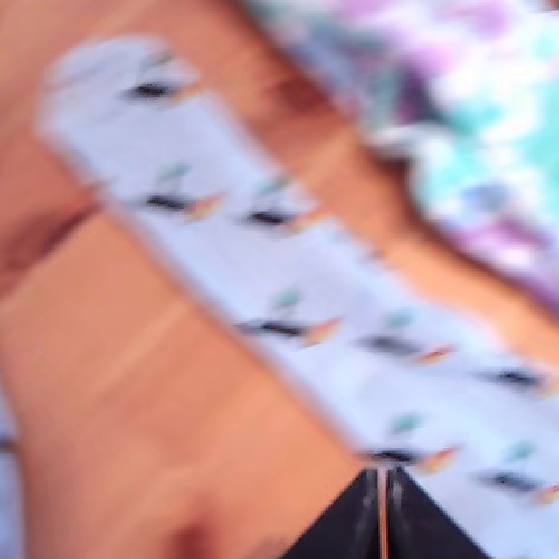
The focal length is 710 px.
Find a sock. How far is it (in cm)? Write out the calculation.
Position in the image: (417, 385)
Endpoints: (337, 428), (441, 306)
Apparent size = sqrt((441 - 337)^2 + (428 - 306)^2) = 160 px
Physical size: about 5.9 cm
Depth = focal length * physical size / apparent size = 710 * 5.9 / 160 = 26.2 cm
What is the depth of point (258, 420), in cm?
26.2
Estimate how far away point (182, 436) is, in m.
0.26
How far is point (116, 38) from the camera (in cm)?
29.1
